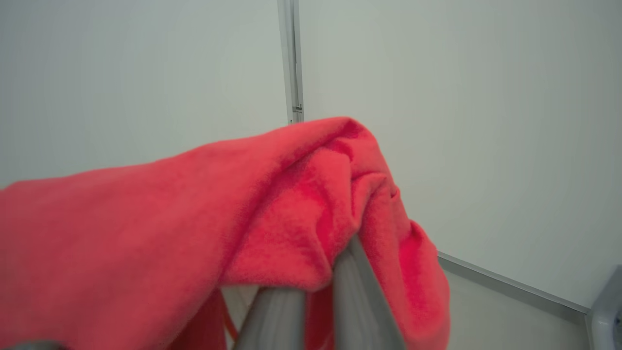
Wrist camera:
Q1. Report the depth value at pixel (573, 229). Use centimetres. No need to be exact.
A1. approx. 52 centimetres

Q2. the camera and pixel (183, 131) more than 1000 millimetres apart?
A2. no

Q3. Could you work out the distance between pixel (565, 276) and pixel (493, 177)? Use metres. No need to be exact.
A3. approx. 0.30 metres

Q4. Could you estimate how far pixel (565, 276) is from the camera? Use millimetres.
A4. approx. 553 millimetres

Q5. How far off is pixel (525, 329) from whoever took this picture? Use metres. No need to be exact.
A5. approx. 0.60 metres

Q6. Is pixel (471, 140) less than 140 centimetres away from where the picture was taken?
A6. yes

